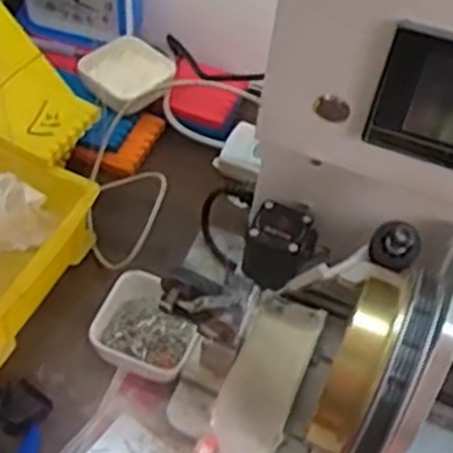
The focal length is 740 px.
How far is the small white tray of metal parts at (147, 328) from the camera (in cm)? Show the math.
Opposite edges: (101, 303), (190, 354)
Actual size ≈ 8.5 cm
Apparent size = sqrt((190 - 101)^2 + (354 - 303)^2) = 103 px
Depth = focal length * actual size / apparent size = 740 * 8.5 / 103 = 61.1 cm
